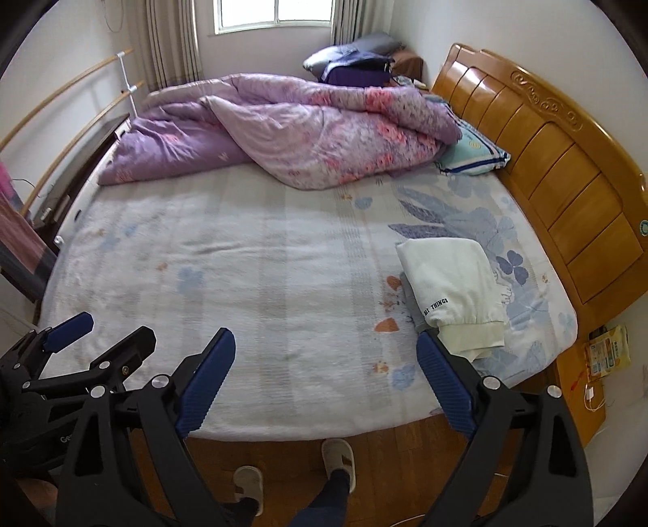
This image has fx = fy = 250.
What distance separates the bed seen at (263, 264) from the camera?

Depth: 53 cm.

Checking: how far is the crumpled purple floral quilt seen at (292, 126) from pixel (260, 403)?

Somewhere around 73 cm.

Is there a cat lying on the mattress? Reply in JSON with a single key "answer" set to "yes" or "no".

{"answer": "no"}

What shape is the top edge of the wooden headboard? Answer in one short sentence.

The top edge of the headboard is curved.

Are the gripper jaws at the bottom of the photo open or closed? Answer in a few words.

They are open.

